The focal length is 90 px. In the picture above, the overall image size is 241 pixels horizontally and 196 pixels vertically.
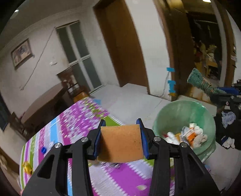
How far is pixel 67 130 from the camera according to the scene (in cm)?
38.6

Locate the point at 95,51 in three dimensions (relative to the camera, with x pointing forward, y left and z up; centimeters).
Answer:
(219.9, 70.1, 130.3)

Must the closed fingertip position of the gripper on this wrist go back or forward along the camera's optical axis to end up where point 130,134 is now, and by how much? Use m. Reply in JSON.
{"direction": "back", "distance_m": 0.040}

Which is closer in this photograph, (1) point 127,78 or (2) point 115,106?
(2) point 115,106

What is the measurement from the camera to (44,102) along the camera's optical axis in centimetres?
94.4

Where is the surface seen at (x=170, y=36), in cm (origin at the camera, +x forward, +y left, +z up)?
(80.8, -59.1, 77.0)

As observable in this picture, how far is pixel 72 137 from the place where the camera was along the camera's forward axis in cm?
33.3

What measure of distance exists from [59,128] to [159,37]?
1368 mm

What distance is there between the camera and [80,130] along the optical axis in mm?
357

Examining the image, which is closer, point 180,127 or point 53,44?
point 180,127

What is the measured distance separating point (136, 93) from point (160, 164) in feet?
6.077

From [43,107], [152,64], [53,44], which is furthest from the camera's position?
[53,44]

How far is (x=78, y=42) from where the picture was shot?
1.873m

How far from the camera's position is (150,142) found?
0.242 feet

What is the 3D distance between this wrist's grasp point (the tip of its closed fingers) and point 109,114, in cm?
27.1

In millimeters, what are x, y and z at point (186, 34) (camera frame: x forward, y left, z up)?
(1027, -1166, 1165)

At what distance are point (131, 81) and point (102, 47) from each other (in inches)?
43.81

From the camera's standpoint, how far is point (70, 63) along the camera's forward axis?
1.940 meters

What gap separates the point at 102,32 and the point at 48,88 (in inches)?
69.05

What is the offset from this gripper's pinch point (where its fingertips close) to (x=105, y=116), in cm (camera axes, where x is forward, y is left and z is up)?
(26.1, 6.8, -3.8)

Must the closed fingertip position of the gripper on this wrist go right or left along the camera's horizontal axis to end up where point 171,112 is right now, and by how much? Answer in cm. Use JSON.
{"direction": "right", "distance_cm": 22.3}

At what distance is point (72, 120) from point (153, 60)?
1268mm

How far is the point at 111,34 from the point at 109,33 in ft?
0.219

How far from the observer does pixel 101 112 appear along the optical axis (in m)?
0.425

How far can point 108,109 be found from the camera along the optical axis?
1693mm

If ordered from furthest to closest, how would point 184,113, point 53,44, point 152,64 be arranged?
point 53,44, point 152,64, point 184,113

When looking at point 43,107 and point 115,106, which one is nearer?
point 43,107
